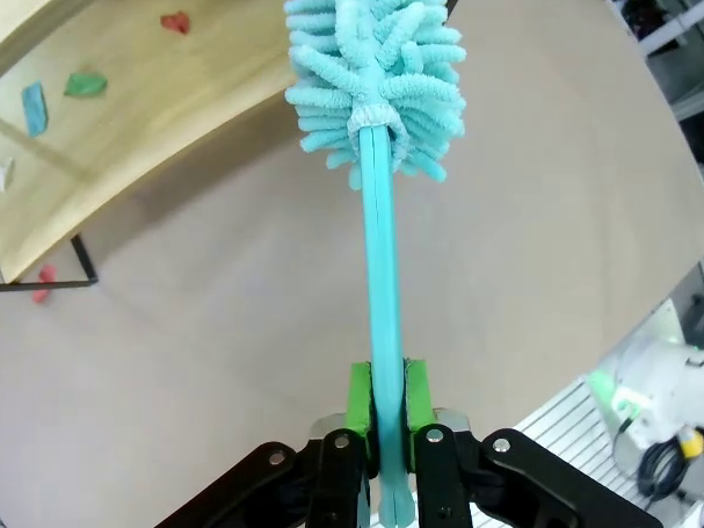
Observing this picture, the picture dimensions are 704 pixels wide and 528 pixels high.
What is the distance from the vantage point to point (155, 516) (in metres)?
0.408

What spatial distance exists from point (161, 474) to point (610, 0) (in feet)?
7.119

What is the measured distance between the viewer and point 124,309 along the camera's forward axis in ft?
1.358

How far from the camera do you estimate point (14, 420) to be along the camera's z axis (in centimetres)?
39.3

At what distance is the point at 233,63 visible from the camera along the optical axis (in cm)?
26.9

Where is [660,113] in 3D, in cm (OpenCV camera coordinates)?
(46.3, -22.9, 48.4)

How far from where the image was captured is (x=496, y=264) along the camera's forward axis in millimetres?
453

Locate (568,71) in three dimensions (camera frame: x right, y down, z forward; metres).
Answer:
(0.287, -0.257, 0.468)

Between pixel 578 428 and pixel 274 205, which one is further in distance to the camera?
pixel 578 428

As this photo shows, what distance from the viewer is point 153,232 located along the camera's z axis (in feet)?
1.374

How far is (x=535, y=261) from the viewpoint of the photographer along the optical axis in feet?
1.500

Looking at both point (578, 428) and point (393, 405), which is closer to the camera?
point (393, 405)

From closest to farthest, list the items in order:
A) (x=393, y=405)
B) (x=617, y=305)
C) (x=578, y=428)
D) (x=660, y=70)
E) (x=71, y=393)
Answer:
(x=393, y=405)
(x=71, y=393)
(x=617, y=305)
(x=578, y=428)
(x=660, y=70)

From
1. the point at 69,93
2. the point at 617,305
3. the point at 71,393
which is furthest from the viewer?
the point at 617,305

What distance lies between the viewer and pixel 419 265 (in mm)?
444

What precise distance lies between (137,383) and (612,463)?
0.789 m

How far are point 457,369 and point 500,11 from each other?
1.499 ft

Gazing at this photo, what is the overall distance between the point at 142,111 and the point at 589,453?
80.2cm

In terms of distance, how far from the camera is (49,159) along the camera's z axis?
0.255 m

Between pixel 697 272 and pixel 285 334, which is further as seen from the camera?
pixel 697 272

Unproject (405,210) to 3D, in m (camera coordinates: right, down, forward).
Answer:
(0.057, -0.057, 0.444)

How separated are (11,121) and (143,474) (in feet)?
1.306

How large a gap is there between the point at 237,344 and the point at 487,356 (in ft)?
0.900
